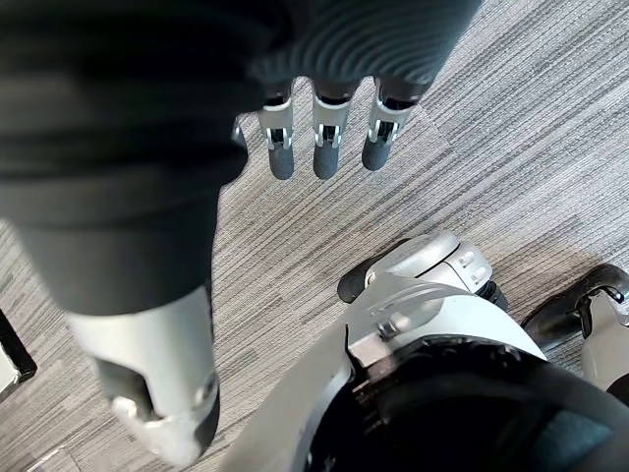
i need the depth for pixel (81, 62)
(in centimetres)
Around 3.8 centimeters.
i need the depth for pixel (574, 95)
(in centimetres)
Around 46.5 centimeters.
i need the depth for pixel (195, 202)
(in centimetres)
Around 5.8 centimeters.
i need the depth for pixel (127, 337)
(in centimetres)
Around 5.2 centimeters.
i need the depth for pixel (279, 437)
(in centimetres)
Around 9.9 centimeters.
